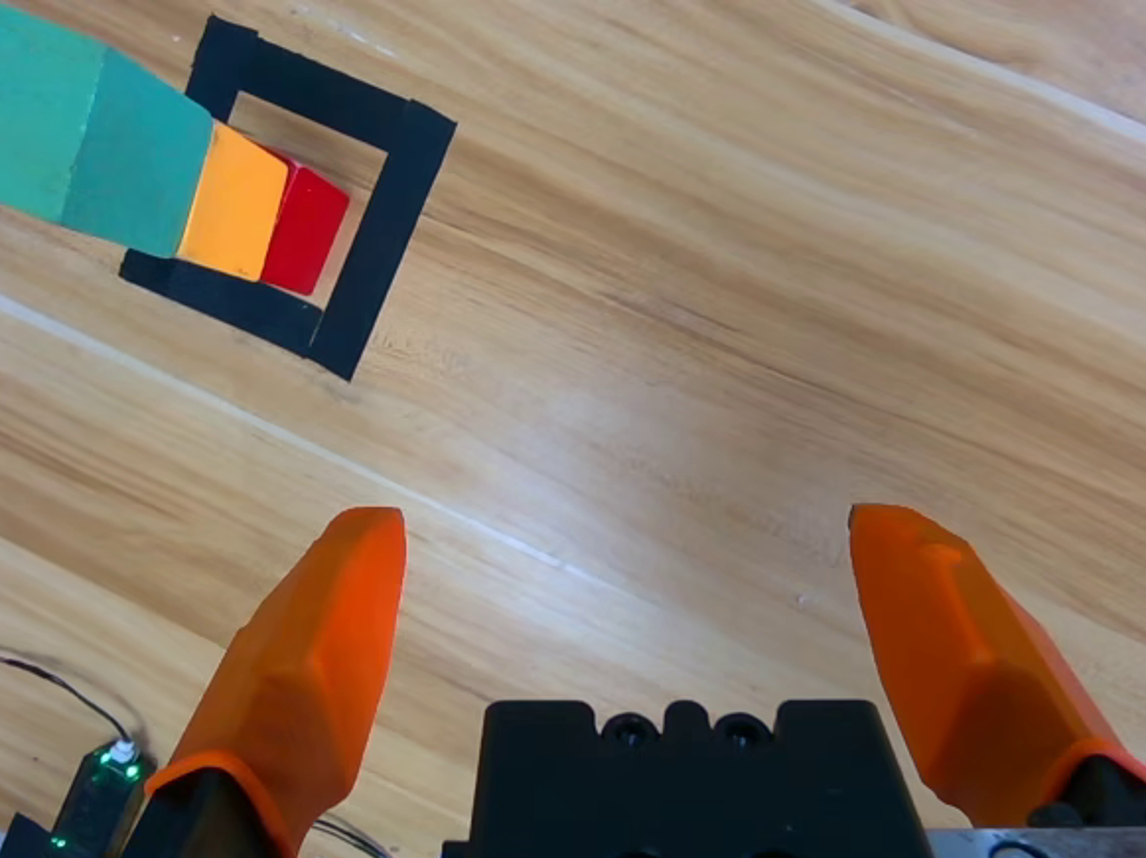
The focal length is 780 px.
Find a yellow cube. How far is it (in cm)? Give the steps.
Position in the image: (231, 221)
Edges: (217, 268), (254, 145)
Apparent span = √((254 − 217)² + (268 − 145)²) = 128 px
Real span ≈ 3.7 cm
Distance = focal length × real span ÷ apparent span = 780 × 3.7 ÷ 128 = 22.5 cm
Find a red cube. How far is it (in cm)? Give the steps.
Position in the image: (314, 206)
Edges: (297, 291), (314, 172)
Apparent span = √((314 − 297)² + (291 − 172)²) = 120 px
Real span ≈ 4.3 cm
Distance = focal length × real span ÷ apparent span = 780 × 4.3 ÷ 120 = 27.9 cm
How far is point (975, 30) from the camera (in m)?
0.26
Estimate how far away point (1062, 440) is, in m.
0.27
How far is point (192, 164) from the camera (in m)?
0.20
